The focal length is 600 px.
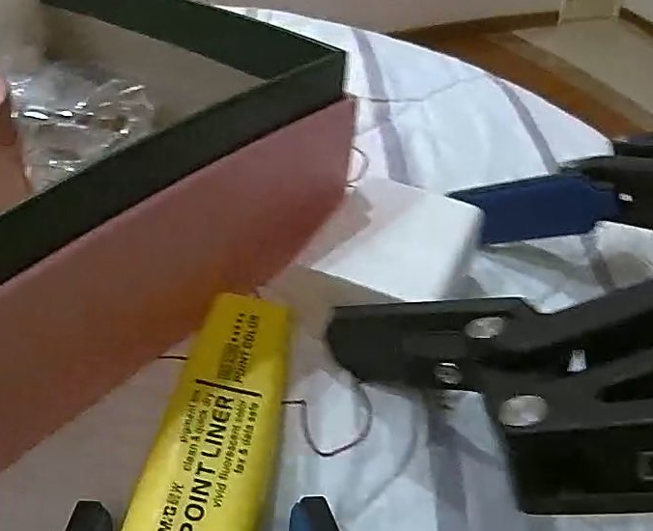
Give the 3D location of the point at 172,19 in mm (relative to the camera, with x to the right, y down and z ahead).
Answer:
(-46, -82, 180)

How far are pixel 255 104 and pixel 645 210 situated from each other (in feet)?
0.360

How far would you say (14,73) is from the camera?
0.209 m

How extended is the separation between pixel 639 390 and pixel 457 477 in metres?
0.056

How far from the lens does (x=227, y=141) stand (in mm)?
125

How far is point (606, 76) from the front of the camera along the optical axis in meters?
2.339

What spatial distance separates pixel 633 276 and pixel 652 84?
9.222 feet

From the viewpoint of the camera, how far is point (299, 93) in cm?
13.8

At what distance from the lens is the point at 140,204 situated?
112mm

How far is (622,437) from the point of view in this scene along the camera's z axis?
7.6 centimetres

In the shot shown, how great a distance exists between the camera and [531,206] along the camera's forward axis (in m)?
0.173

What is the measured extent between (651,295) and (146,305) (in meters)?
0.104

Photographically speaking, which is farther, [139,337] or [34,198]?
[139,337]

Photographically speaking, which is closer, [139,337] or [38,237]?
[38,237]

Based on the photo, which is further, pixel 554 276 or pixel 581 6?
pixel 581 6

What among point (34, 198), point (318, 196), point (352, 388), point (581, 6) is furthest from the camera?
point (581, 6)

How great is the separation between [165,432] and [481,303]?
6.9 centimetres

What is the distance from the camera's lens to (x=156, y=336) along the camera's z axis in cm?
13.5

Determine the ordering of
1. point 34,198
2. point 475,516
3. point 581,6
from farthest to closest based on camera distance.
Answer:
point 581,6 → point 475,516 → point 34,198

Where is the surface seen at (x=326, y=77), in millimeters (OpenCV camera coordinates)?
(2, -47, 144)

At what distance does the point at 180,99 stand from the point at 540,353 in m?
0.148

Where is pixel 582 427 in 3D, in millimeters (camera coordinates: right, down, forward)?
(37, 21, 78)

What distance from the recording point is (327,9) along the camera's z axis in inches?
71.51
